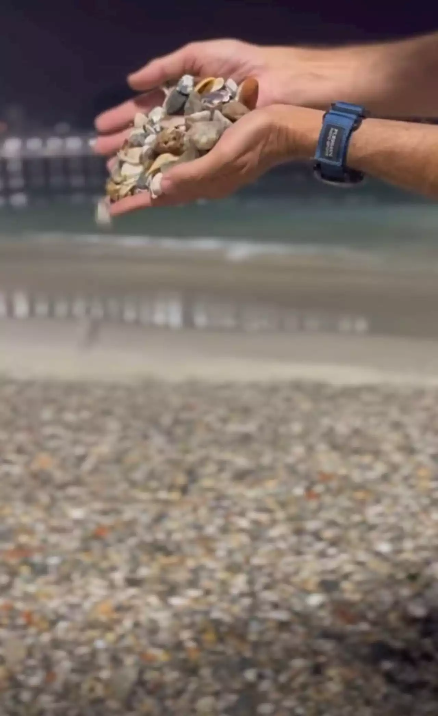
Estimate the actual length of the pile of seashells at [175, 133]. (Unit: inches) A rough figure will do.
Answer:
roughly 6 in
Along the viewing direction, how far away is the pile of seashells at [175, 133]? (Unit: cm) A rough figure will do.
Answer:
roughly 87 cm
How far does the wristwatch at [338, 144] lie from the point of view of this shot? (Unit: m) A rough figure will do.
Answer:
roughly 0.77 m
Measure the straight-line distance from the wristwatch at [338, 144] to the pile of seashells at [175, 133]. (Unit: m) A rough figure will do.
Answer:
roughly 0.16 m
